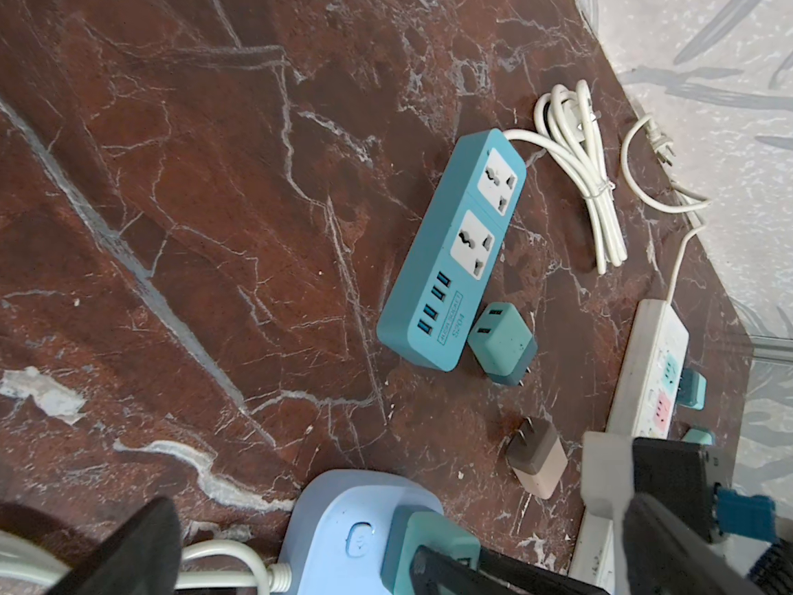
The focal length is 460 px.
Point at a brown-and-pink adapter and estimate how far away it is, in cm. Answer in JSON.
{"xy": [533, 456], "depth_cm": 36.3}
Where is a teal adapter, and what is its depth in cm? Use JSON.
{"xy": [501, 341], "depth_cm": 33.9}
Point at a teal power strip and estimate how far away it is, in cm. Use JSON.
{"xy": [447, 248], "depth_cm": 29.8}
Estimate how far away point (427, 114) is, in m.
0.328
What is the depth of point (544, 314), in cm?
41.8
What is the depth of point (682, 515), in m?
0.167
